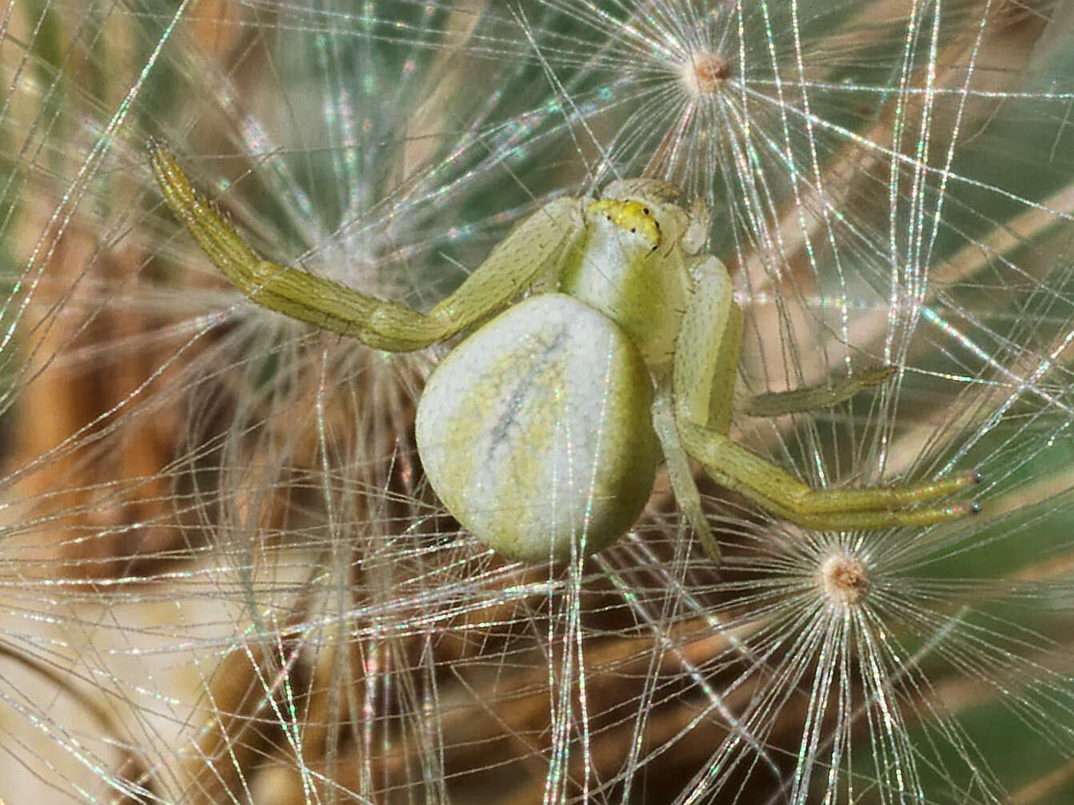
What's the camera depth reading for the pale yellow spider near 578,376, in centimeters? Digits only. Answer: 5
I'm curious how long the pale yellow spider near 578,376 is. Give it in centimeters. Digits only. Answer: 2
